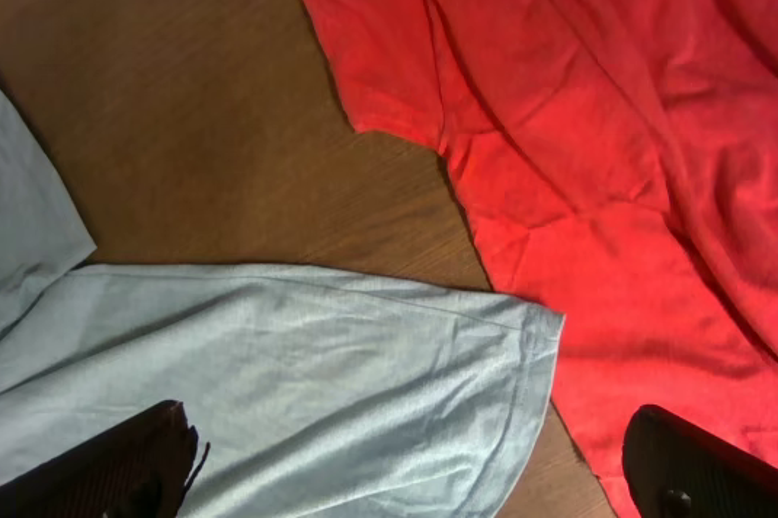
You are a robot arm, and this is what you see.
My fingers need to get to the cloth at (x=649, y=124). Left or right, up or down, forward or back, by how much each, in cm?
right 14.5 cm, up 2.5 cm, forward 22.2 cm
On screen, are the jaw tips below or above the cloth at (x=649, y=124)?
below
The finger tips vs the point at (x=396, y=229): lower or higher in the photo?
lower
